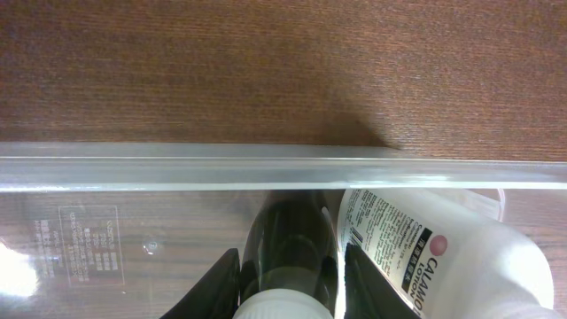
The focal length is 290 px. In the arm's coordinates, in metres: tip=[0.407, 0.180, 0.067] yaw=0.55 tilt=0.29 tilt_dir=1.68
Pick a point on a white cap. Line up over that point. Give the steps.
White cap: pixel (276, 304)
Going straight down, the gripper lands at: (280, 264)
Offset right in the picture ~ -0.004 m
Offset up in the picture ~ 0.005 m (measured in the arm's xy plane; from this camera angle, the point appears below the landing spot)
Picture right, in the arm's axes = (cos(yaw), sin(yaw)) = (cos(0.55), sin(0.55)) = (0.853, 0.523)
Picture up, in the arm's axes = (-sin(yaw), cos(yaw)) = (-0.523, 0.853)
Move = offset right * picture right + offset up * picture up = -0.004 * (0.853, 0.523) + 0.005 * (-0.523, 0.853) = (-0.006, 0.002) m
New position = tip + move = (0.407, 0.180) + (-0.006, 0.002) = (0.401, 0.182) m
Distance to move = sqrt((-0.006)**2 + 0.002**2) = 0.006 m
Lined up to begin with (within 0.02 m)? 0.006 < 0.02, so yes
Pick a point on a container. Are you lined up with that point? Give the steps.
Container: pixel (168, 198)
Going straight down, the gripper lands at: (280, 264)
Offset right in the picture ~ -0.055 m
Offset up in the picture ~ 0.001 m
Picture right, in the arm's axes = (cos(yaw), sin(yaw)) = (cos(0.55), sin(0.55)) = (0.853, 0.523)
Picture up, in the arm's axes = (-sin(yaw), cos(yaw)) = (-0.523, 0.853)
Move = offset right * picture right + offset up * picture up = -0.055 * (0.853, 0.523) + 0.001 * (-0.523, 0.853) = (-0.047, -0.028) m
New position = tip + move = (0.407, 0.180) + (-0.047, -0.028) = (0.360, 0.152) m
Distance to move = sqrt((-0.047)**2 + (-0.028)**2) = 0.055 m
Lined up (within 0.02 m)? 0.055 >= 0.02, so no
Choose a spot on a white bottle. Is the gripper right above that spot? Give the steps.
White bottle: pixel (463, 267)
Going straight down, the gripper lands at: (280, 264)
Offset right in the picture ~ 0.051 m
Offset up in the picture ~ 0.006 m
Picture right, in the arm's axes = (cos(yaw), sin(yaw)) = (cos(0.55), sin(0.55)) = (0.853, 0.523)
Picture up, in the arm's axes = (-sin(yaw), cos(yaw)) = (-0.523, 0.853)
Move = offset right * picture right + offset up * picture up = 0.051 * (0.853, 0.523) + 0.006 * (-0.523, 0.853) = (0.040, 0.032) m
New position = tip + move = (0.407, 0.180) + (0.040, 0.032) = (0.447, 0.212) m
Distance to move = sqrt(0.040**2 + 0.032**2) = 0.051 m
Lined up (within 0.02 m)? 0.051 >= 0.02, so no
